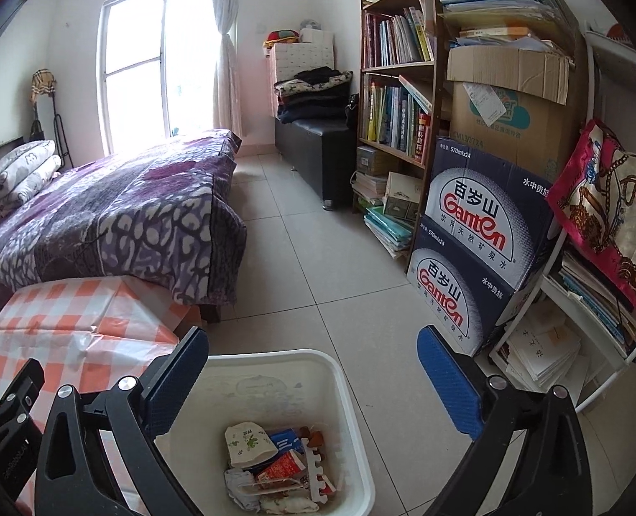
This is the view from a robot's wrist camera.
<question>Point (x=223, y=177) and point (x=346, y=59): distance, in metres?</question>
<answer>1.437</answer>
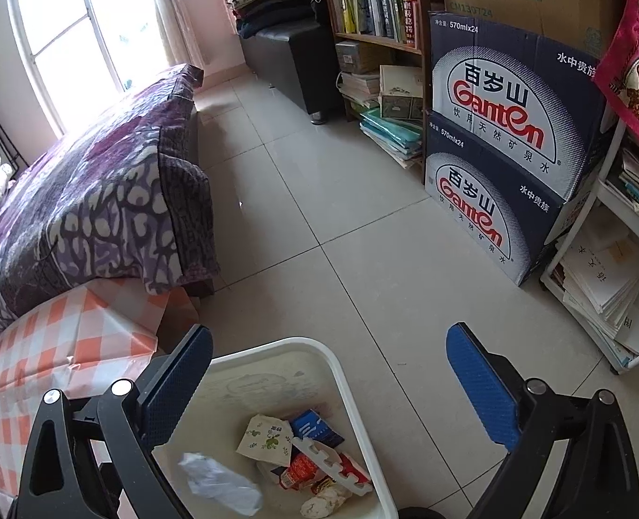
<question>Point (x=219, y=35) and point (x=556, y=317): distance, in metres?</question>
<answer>2.549</answer>
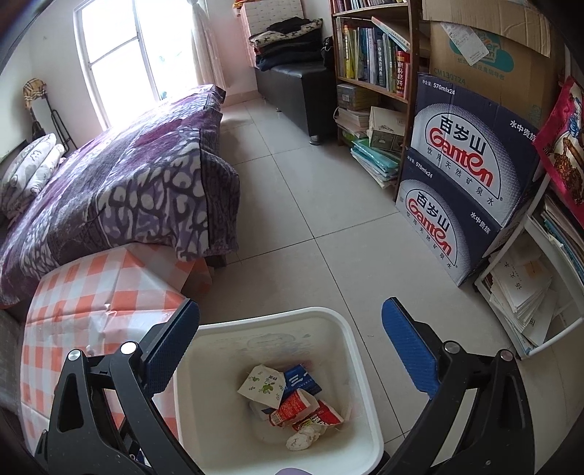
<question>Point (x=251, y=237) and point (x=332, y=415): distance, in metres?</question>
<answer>0.555</answer>
